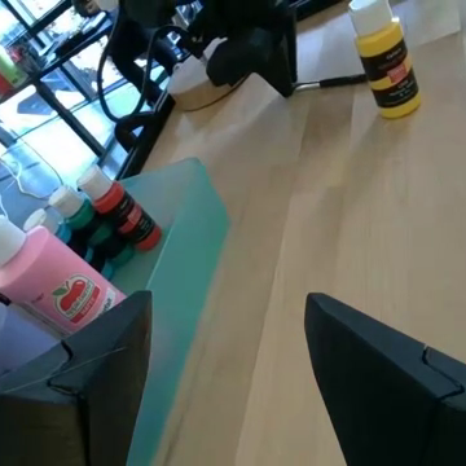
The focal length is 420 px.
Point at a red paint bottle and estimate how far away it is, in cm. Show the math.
Location: (117, 206)
Endpoints: (108, 220), (132, 196)
Apparent span = √((132 − 108)² + (220 − 196)²) = 34 px
Real span ≈ 3.3 cm
Distance = focal length × real span / apparent span = 420 × 3.3 / 34 = 40.8 cm
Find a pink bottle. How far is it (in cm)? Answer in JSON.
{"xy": [43, 277], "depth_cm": 25.7}
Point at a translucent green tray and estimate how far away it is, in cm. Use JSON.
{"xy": [172, 271], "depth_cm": 31.2}
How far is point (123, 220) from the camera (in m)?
0.416
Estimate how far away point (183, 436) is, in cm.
27.6
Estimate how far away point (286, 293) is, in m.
0.303
